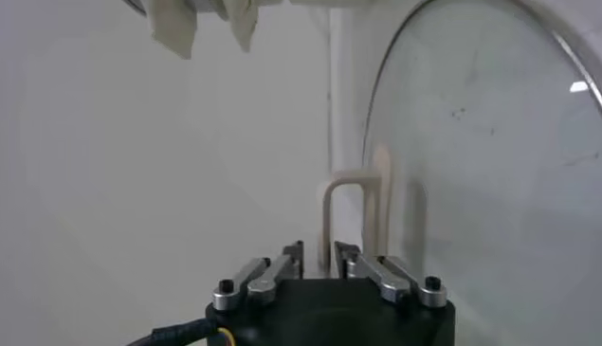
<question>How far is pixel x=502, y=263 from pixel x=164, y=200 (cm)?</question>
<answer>61.1 cm</answer>
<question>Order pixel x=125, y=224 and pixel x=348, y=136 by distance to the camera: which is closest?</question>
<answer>Pixel x=348, y=136</answer>
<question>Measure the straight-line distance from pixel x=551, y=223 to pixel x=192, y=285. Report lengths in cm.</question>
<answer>67.0 cm</answer>
